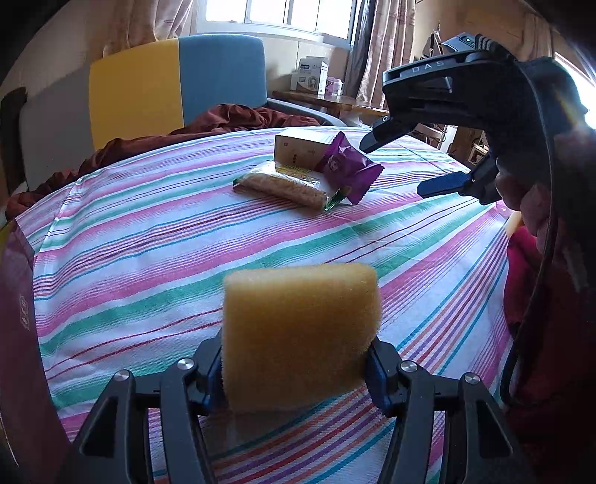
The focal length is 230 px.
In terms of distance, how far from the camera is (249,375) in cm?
7.3

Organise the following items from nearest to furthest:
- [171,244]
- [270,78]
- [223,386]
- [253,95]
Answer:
[223,386]
[171,244]
[253,95]
[270,78]

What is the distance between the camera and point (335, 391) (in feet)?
0.277

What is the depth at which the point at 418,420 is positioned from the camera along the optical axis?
0.046 metres

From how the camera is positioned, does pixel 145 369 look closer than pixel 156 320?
Yes

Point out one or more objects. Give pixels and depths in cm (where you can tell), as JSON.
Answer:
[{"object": "dark red cloth", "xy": [231, 121], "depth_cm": 52.2}, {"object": "striped tablecloth", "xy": [148, 238], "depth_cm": 16.2}, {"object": "purple packet", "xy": [346, 167], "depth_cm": 20.1}, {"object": "cream box", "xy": [301, 147], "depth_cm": 23.5}, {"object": "storage box", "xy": [18, 335]}, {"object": "yellow sponge", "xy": [300, 335], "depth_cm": 7.7}]

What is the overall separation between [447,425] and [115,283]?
8.06 inches

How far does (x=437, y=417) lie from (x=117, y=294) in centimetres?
21.5

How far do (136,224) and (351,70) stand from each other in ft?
5.733

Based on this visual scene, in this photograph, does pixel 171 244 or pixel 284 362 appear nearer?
pixel 284 362

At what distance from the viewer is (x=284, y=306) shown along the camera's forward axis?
3.00 inches

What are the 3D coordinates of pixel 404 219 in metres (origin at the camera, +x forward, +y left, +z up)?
(0.224, -0.117, 0.043)

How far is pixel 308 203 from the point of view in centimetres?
21.2

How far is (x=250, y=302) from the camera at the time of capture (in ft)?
0.244

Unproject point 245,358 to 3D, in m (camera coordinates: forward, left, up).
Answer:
(0.072, 0.017, -0.034)

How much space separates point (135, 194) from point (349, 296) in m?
0.261

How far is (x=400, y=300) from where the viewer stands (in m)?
0.145

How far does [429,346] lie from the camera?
0.120 meters
